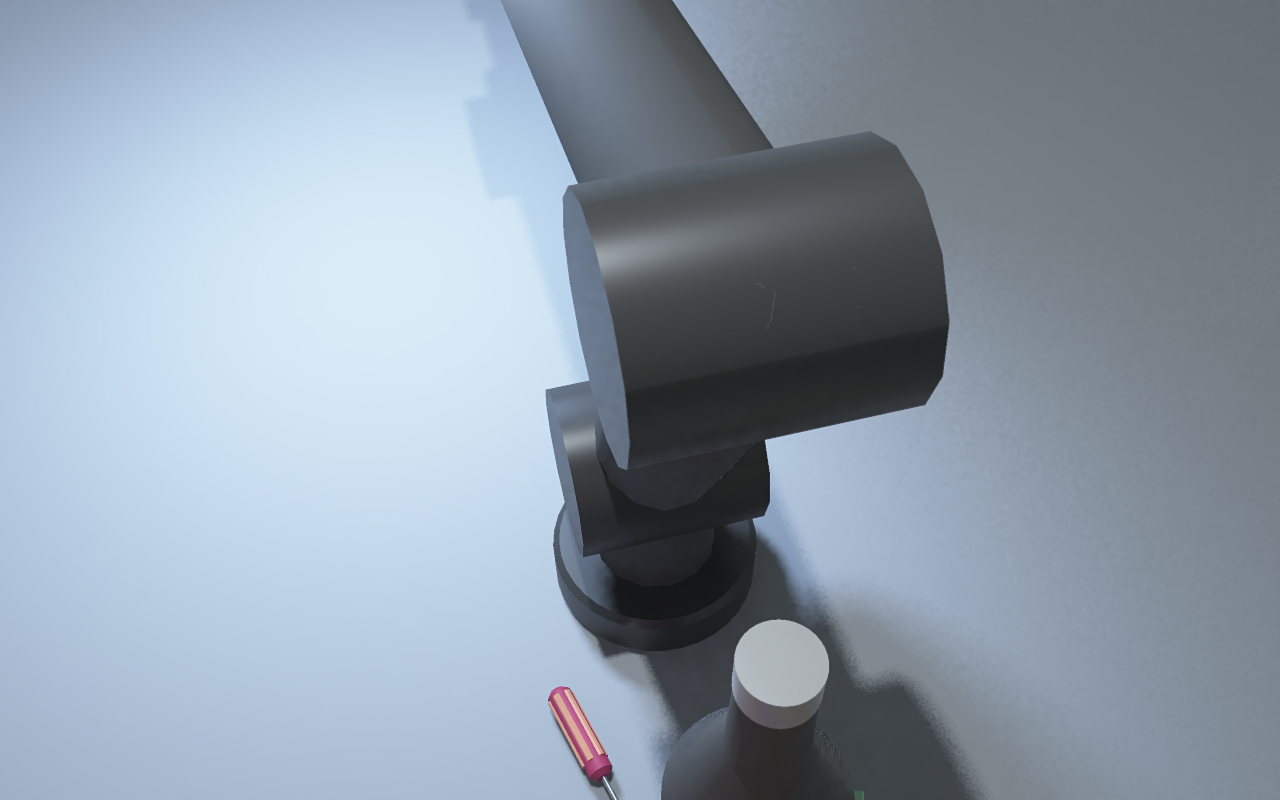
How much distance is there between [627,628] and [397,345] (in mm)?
299

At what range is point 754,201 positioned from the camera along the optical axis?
0.36 meters

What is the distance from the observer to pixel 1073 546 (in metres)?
0.75

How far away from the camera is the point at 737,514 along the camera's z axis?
637 mm

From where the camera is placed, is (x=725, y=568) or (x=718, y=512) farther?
(x=725, y=568)

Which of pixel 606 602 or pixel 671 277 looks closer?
pixel 671 277

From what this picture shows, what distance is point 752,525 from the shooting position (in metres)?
0.72

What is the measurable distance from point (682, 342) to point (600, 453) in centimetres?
24.9

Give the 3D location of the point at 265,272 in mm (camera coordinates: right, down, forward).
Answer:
(-288, -98, 912)

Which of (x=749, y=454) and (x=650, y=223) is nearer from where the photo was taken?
(x=650, y=223)

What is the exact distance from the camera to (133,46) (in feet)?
3.60

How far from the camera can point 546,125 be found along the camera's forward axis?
3.342 feet

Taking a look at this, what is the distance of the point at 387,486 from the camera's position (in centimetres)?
78.6

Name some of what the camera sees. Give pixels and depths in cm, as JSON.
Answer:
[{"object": "screwdriver", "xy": [581, 736], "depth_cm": 66.1}]

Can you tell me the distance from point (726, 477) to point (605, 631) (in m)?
0.14

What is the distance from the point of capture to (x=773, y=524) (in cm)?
76.4

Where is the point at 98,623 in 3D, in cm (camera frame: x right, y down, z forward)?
(-33.1, 13.7, 72.5)

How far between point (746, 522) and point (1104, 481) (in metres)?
0.25
